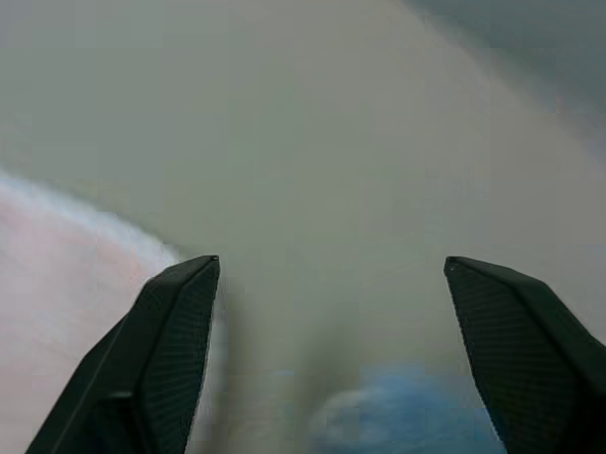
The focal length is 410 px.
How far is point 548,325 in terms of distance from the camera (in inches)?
2.65

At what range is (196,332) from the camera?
0.081 meters

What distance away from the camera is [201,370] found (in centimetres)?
8.5

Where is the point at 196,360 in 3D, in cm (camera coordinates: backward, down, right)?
(-8.1, 2.7, -2.2)

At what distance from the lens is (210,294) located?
9.4 centimetres

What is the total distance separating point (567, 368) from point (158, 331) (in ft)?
0.206

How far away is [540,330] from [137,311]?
0.067 m

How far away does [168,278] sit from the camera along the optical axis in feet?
0.254

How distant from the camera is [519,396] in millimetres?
72

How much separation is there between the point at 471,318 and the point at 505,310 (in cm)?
1.5

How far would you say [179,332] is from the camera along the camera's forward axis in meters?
0.070

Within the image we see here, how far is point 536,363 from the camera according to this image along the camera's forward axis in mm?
68

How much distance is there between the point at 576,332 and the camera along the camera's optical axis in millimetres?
66

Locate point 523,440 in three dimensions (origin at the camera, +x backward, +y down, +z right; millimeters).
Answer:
(-71, 37, 38)

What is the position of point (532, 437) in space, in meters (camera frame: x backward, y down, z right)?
(-0.069, 0.035, 0.039)

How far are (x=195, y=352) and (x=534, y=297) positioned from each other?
6.4 cm

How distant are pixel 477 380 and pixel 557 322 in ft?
0.086
